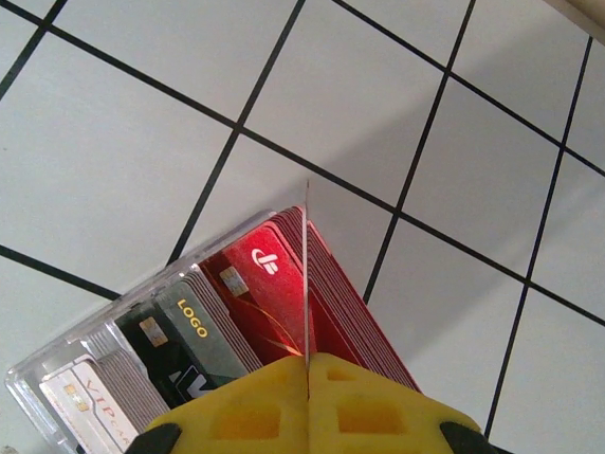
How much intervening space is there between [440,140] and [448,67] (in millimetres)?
50

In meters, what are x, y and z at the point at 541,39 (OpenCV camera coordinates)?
(0.168, -0.132, 0.293)

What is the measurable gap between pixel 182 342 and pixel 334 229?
106 millimetres

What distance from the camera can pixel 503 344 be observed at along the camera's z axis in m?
0.251

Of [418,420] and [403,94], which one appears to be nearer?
[418,420]

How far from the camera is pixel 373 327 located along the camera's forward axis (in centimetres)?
13.8

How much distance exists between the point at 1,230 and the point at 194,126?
9.6 cm

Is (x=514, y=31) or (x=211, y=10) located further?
(x=514, y=31)

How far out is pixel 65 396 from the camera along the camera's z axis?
146 millimetres

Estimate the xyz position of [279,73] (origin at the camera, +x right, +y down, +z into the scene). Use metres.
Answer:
(-0.012, -0.083, 0.225)

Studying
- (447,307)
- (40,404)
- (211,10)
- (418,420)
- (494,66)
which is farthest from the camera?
(494,66)

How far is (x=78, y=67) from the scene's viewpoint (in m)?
0.193

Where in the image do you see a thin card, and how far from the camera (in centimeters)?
[307, 273], 12.5 centimeters

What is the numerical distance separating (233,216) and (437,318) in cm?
12.9

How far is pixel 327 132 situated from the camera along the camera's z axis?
0.230 m

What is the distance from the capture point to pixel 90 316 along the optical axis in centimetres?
18.0

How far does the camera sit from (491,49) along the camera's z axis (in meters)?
0.277

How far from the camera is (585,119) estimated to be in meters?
0.297
